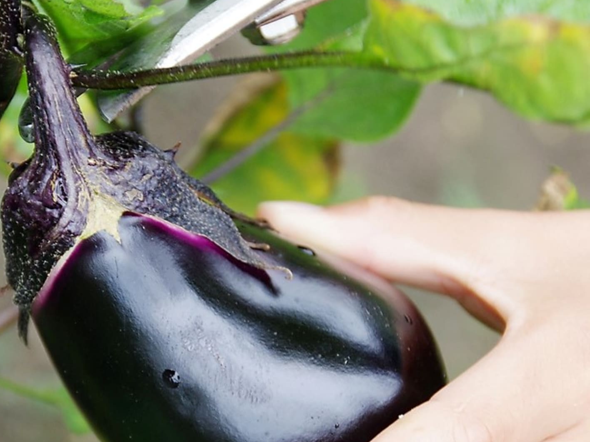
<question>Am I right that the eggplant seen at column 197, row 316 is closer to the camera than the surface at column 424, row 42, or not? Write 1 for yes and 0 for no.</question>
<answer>0</answer>
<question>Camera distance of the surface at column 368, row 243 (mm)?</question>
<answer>425</answer>
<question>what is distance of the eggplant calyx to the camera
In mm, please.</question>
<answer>339</answer>
